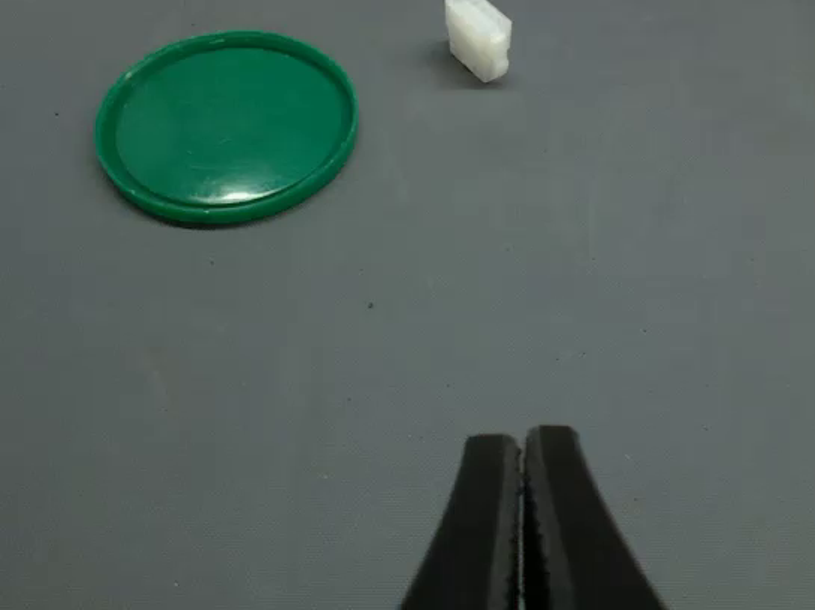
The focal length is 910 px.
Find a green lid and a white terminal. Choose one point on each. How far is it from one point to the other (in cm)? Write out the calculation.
Green lid: pixel (226, 124), depth: about 31.8 cm
White terminal: pixel (479, 36), depth: about 32.5 cm
Gap in the image plane: about 9.4 cm
Depth gap = 32.5 - 31.8 = 0.7 cm
Straight-line distance = sqrt(gap in the image plane^2 + depth gap^2) = sqrt(9.4^2 + 0.7^2) = 9.4 cm
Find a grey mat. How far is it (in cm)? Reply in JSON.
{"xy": [673, 268], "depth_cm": 29.0}
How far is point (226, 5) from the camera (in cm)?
36.3
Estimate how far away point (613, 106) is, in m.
0.334
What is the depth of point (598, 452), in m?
0.252
